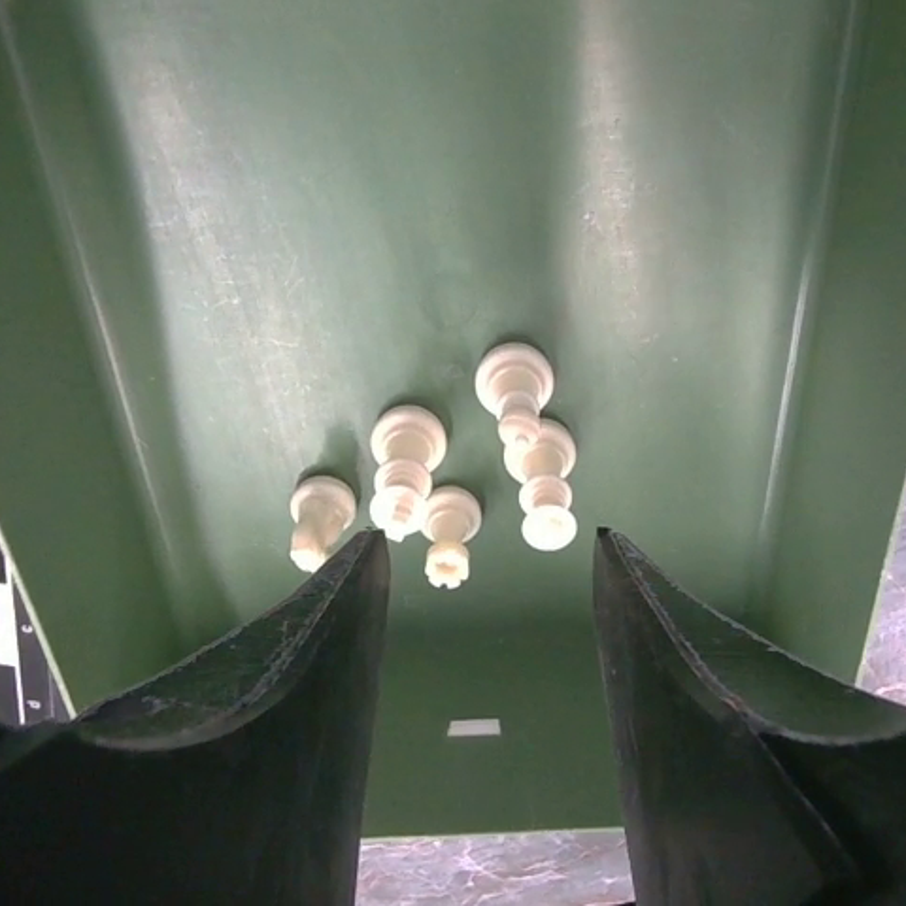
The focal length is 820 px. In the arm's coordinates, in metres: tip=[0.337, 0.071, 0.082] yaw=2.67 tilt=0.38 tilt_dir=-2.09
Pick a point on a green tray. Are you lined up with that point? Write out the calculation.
Green tray: at (270, 229)
Going straight down, the gripper lands at: (486, 405)
Offset right in the picture ≈ -0.049 m
Offset up in the picture ≈ 0.043 m
Picture right, in the arm's axes = (cos(yaw), sin(yaw)) = (cos(2.67), sin(2.67)) = (-0.891, 0.454)
Picture up, in the arm's axes = (-sin(yaw), cos(yaw)) = (-0.454, -0.891)
Move = offset right × picture right + offset up × picture up = -0.049 × (-0.891, 0.454) + 0.043 × (-0.454, -0.891) = (0.024, -0.061) m
Target = tip + move = (0.337, 0.071) + (0.024, -0.061) = (0.361, 0.010) m
Length of the move = √(0.024² + (-0.061)²) = 0.066 m
Lined up (within 0.02 m)? 0.066 ≥ 0.02, so no
